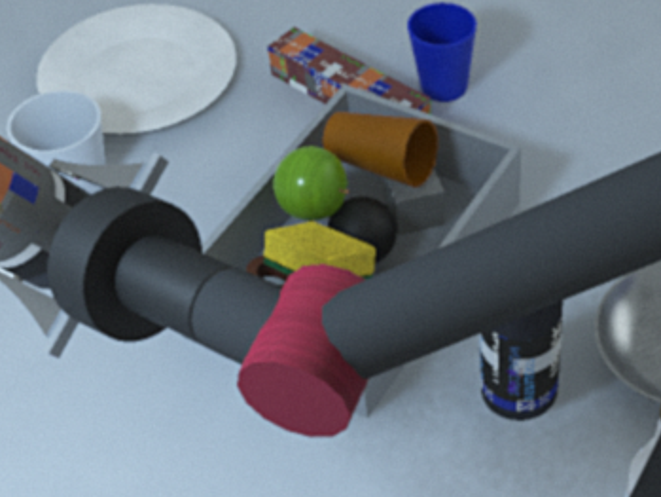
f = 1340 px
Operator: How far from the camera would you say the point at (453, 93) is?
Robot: 1.44 m.
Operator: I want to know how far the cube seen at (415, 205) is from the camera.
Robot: 1.30 m.
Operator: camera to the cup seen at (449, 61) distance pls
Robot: 1.40 m.
